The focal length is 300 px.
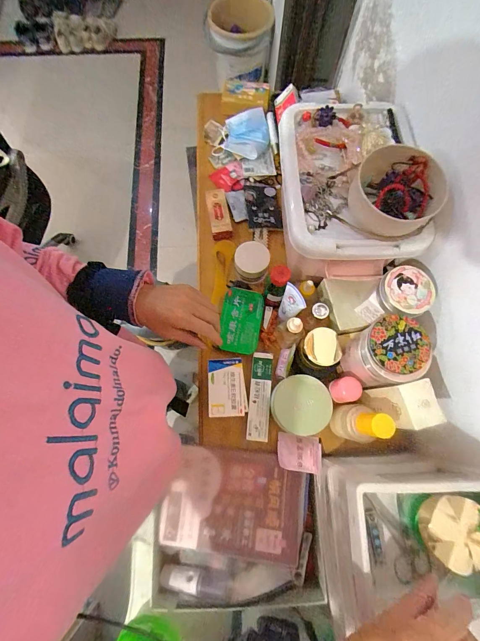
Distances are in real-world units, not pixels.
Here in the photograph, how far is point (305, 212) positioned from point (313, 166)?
0.259ft

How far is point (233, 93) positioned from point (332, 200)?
1.366 ft

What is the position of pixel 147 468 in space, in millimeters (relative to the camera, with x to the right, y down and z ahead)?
(-95, 151, 308)

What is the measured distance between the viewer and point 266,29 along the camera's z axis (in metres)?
1.335

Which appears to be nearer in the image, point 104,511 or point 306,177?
point 104,511

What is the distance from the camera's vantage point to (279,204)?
597 mm

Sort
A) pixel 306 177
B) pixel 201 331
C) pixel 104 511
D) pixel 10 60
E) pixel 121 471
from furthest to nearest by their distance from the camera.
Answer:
pixel 10 60
pixel 306 177
pixel 201 331
pixel 121 471
pixel 104 511

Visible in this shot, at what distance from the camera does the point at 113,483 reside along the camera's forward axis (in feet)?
0.835

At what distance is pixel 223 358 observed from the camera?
0.472 meters

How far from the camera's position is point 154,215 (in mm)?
1705

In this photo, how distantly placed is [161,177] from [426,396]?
6.003 feet

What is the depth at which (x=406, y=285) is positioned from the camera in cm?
39.4

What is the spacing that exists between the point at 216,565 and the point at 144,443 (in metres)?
0.286

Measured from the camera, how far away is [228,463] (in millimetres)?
462

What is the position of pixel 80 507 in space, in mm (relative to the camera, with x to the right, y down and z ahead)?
(-115, 134, 216)

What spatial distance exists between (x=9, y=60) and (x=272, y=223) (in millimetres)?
2207

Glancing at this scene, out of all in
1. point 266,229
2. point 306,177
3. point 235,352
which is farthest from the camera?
point 266,229

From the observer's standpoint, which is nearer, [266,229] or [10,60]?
[266,229]

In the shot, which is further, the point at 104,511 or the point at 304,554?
the point at 304,554

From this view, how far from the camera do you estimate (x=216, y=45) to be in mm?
1535

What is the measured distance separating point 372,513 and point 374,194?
15.30 inches

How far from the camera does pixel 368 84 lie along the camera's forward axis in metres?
0.589

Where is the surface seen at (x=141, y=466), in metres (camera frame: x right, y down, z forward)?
(-0.098, 0.145, 0.298)
